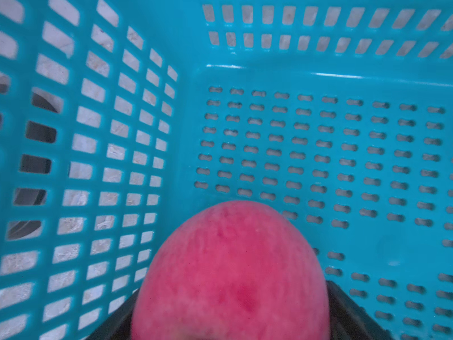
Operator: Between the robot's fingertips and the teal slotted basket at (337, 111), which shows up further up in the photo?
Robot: the teal slotted basket at (337, 111)
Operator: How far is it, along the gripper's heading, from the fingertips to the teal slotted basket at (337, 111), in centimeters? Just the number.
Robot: 6.7
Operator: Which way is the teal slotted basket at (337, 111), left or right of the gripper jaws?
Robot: right
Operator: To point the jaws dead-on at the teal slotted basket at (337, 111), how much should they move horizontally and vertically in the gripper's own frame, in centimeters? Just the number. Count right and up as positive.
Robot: 6.3, 6.8
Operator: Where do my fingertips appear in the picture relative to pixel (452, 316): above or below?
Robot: above
